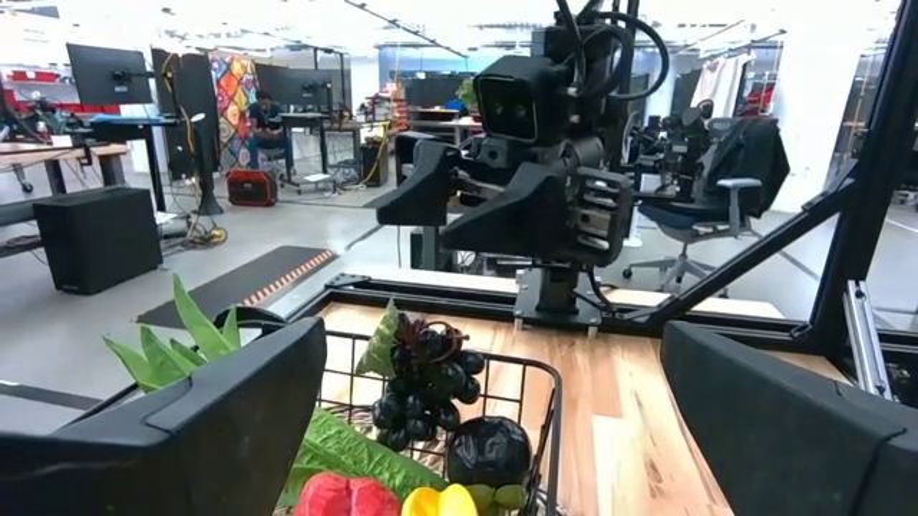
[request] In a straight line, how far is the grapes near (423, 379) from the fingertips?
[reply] The fingertips are 0.234 meters from the grapes near (423, 379).
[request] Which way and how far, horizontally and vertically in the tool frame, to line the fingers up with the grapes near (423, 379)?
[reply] To center the grapes near (423, 379) on the tool axis, the gripper moves 0.038 meters left and 0.136 meters down.
